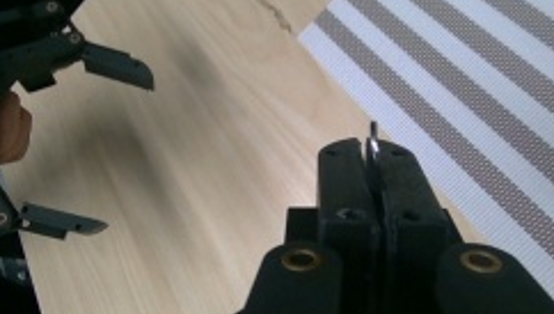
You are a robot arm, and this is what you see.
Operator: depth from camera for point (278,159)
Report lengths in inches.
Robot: 11.4
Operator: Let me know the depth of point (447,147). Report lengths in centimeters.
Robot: 23.6
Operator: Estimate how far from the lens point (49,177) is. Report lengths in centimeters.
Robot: 40.3
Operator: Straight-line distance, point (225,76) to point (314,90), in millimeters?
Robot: 71
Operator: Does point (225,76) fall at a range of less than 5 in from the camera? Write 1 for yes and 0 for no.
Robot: 0
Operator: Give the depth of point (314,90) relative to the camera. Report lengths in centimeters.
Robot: 28.7
